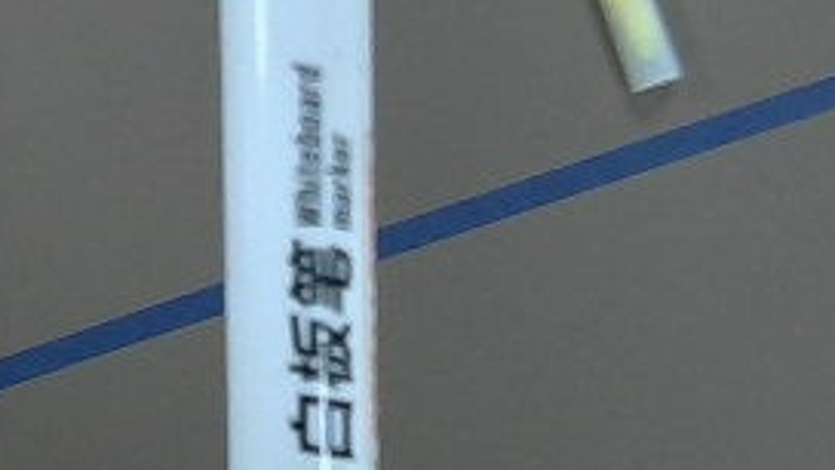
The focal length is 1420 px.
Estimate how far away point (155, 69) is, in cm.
49.1
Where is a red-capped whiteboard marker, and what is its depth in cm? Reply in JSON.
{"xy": [299, 130], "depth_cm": 14.3}
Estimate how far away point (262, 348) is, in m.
0.14
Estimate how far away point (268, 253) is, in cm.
14.3
